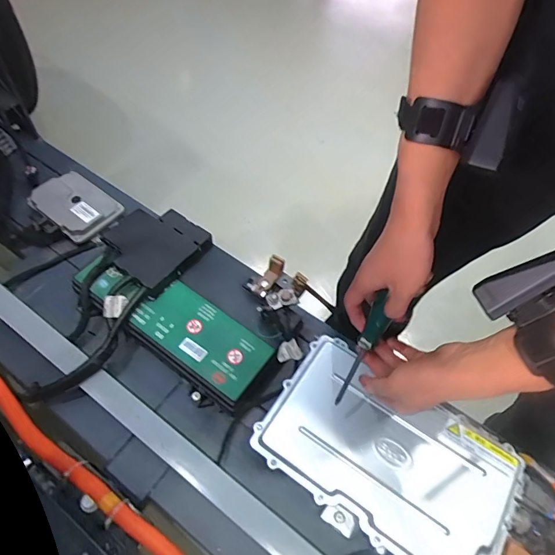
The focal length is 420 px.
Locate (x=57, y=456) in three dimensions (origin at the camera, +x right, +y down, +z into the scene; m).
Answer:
(-0.288, 0.234, 0.557)

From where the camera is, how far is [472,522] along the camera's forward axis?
531 millimetres

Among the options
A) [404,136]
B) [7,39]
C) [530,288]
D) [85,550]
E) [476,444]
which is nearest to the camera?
[530,288]

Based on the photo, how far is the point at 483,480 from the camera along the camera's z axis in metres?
0.556

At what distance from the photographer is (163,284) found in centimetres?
68.2

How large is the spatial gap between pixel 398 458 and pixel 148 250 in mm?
489

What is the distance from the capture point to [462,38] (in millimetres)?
336

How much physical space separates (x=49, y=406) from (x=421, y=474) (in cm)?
54.1

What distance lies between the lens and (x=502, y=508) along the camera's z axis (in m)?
0.542

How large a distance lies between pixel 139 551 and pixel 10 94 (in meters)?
0.859

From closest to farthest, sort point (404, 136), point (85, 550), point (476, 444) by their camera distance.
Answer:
point (404, 136) → point (85, 550) → point (476, 444)

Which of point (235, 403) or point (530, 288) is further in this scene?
point (235, 403)

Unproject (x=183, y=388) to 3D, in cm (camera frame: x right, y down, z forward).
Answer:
(-15.4, 18.0, 69.1)

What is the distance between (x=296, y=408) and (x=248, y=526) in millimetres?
172

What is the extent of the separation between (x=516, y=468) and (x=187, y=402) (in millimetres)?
479

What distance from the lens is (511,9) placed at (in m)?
0.329

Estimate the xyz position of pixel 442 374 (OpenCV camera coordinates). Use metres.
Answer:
(0.145, 0.085, 0.374)

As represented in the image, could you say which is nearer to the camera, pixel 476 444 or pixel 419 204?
pixel 419 204

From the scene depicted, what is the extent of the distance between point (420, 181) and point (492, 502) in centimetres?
43.9

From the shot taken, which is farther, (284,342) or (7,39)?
(7,39)

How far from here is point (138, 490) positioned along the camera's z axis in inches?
23.86

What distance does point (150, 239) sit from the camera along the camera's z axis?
0.710 meters

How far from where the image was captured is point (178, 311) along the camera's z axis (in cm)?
67.9
